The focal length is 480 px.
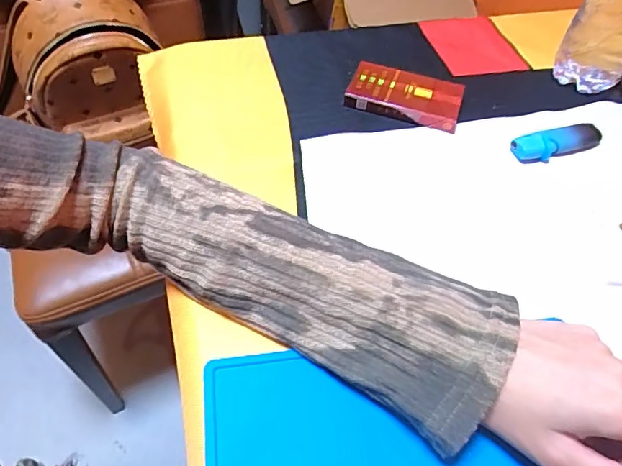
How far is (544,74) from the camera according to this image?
487mm

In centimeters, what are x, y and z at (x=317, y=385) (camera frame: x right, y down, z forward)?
(0.4, 8.9, 28.1)

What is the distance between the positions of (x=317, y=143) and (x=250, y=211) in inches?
5.56

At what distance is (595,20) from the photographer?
16.78 inches

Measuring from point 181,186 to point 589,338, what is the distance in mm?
245

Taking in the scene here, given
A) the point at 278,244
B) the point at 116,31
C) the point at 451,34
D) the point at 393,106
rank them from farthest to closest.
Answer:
the point at 116,31 → the point at 451,34 → the point at 393,106 → the point at 278,244

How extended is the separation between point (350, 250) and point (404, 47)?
31.8cm

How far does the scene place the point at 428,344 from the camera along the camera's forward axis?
0.254 m

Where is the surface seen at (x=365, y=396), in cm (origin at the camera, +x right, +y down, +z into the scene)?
(3.1, 9.3, 27.3)

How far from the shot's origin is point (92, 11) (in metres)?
0.599

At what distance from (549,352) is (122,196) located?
25.6cm

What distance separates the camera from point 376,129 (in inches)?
16.52

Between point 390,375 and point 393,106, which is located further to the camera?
point 393,106

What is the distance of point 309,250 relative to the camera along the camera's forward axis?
28.0 cm

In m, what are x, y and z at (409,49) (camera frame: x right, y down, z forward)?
(0.105, -0.196, 0.512)

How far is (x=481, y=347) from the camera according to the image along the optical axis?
0.817ft

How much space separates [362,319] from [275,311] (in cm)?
5.4

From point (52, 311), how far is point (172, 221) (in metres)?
0.460

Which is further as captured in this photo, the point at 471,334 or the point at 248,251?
the point at 248,251

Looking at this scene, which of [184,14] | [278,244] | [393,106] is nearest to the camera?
[278,244]

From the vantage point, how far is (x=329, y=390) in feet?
0.915

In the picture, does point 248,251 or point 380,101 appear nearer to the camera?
point 248,251

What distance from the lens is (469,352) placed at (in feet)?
0.818
